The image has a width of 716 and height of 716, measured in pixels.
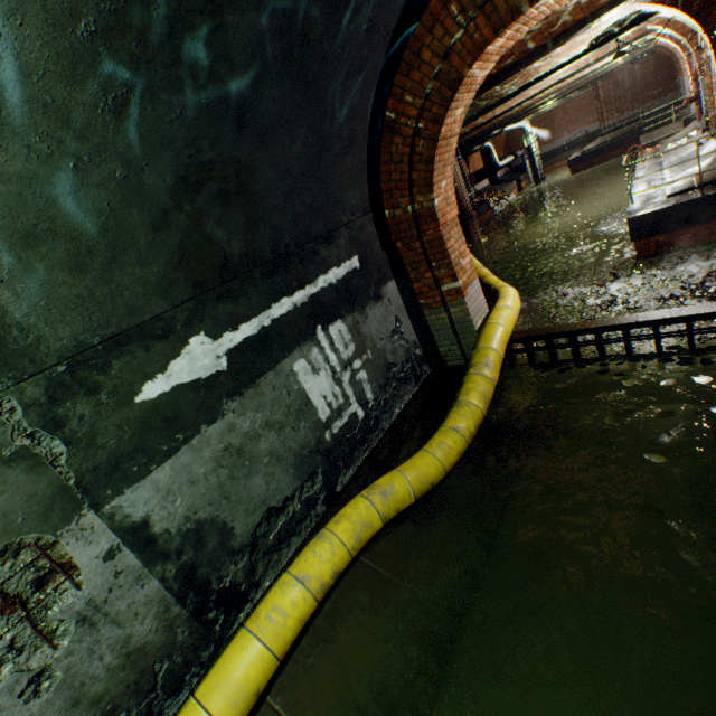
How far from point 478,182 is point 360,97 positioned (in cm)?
3452

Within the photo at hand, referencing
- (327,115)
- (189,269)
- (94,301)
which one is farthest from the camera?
(327,115)

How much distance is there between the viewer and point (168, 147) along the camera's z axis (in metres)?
2.38

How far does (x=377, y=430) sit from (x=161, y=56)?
3936mm

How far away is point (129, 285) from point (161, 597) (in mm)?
2285

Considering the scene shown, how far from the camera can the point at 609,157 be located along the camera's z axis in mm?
28141

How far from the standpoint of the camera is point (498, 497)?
3.77 m

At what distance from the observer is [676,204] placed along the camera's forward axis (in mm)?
9086

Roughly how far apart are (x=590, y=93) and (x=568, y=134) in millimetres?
3641

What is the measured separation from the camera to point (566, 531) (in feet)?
10.7

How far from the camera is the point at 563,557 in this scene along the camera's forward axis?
310 centimetres

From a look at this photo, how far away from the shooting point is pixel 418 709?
8.23ft

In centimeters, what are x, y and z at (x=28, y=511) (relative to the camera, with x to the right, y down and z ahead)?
(-197, 92, 214)

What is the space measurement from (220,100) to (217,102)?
32 millimetres

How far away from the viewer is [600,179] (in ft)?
95.7

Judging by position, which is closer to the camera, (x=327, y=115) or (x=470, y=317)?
(x=327, y=115)

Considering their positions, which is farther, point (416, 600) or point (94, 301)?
point (416, 600)

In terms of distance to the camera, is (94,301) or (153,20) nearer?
(153,20)

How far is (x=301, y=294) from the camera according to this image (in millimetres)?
3832

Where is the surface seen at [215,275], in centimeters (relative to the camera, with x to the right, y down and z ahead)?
(-121, -70, 304)

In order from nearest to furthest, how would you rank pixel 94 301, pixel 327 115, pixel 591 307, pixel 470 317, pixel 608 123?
pixel 94 301 → pixel 327 115 → pixel 470 317 → pixel 591 307 → pixel 608 123

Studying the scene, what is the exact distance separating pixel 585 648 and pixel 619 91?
38.4m

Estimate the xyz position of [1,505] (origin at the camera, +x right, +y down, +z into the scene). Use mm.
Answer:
(-2045, 844, 2055)
